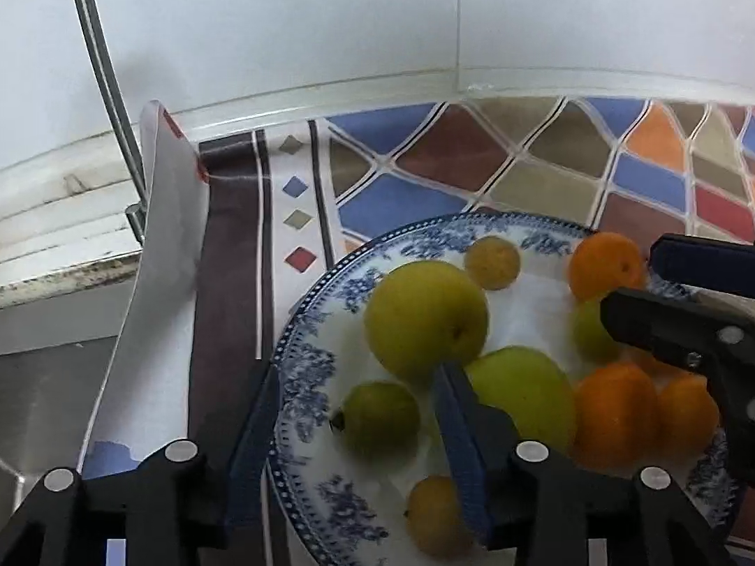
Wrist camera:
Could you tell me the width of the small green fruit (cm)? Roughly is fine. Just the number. 3
